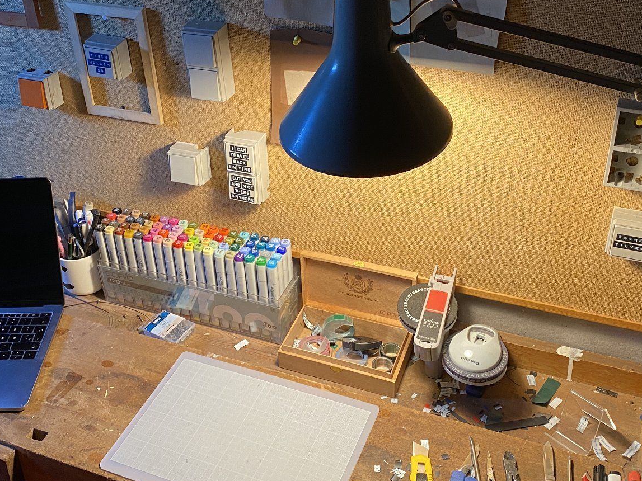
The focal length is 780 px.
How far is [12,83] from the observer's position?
1652 millimetres

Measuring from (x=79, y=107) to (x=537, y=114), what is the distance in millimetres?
934

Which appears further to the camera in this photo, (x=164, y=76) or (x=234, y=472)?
(x=164, y=76)

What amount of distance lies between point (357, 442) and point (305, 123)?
1.99 ft

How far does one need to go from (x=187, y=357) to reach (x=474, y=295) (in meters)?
0.57

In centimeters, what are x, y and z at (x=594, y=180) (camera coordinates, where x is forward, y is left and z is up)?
(133, -45, 10)

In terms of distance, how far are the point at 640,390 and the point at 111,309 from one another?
1.07 m

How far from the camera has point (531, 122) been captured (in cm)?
131

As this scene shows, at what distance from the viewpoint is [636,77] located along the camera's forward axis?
122 cm

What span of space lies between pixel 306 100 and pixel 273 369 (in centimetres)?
66

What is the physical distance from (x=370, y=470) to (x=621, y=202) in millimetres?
607

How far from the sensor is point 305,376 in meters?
1.53

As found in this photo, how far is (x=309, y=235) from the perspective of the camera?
161cm

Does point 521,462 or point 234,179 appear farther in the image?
point 234,179

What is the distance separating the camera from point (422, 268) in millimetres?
1562

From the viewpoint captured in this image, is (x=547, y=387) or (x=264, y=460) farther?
(x=547, y=387)

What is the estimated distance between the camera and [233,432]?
1366 millimetres

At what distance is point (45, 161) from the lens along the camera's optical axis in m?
1.75

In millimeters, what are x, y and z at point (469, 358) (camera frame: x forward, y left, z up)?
(1485, -274, -219)

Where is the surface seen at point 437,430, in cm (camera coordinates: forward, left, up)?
(136, -20, -32)

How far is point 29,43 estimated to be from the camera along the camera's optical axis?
5.17 feet
